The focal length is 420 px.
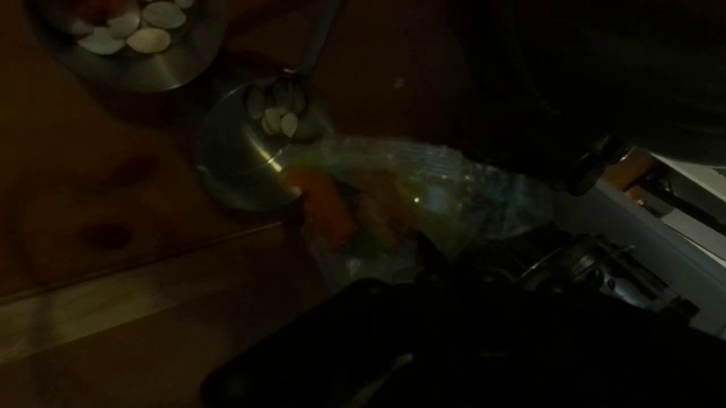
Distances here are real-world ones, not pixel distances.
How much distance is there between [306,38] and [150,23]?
84mm

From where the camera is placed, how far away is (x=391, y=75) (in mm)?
298

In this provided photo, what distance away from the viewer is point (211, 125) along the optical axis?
0.21 m

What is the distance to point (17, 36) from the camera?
170 mm

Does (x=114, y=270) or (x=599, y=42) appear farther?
(x=114, y=270)

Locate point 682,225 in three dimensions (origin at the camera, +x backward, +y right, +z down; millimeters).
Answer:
(-1854, 1408, 84)

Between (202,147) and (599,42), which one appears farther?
(599,42)

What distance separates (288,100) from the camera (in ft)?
0.83

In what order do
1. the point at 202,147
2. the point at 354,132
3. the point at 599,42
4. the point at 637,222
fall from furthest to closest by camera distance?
the point at 637,222 → the point at 354,132 → the point at 599,42 → the point at 202,147

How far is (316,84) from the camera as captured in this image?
0.27 metres

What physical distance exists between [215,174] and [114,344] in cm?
13.4

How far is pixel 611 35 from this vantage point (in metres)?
0.23

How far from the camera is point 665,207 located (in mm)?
1903

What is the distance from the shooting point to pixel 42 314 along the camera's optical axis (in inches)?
9.95

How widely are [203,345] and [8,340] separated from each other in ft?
0.35

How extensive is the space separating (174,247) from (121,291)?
42 millimetres

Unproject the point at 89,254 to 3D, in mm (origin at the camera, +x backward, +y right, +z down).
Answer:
(-258, -172, 30)

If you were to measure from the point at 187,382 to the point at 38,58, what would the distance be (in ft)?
0.63

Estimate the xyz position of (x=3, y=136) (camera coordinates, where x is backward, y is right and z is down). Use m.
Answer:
(-0.191, -0.166, -0.032)

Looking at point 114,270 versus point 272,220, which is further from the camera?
point 272,220

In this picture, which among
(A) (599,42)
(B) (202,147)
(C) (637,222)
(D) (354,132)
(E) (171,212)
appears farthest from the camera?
(C) (637,222)

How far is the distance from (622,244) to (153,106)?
63.6cm

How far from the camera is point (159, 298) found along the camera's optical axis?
28.6 centimetres
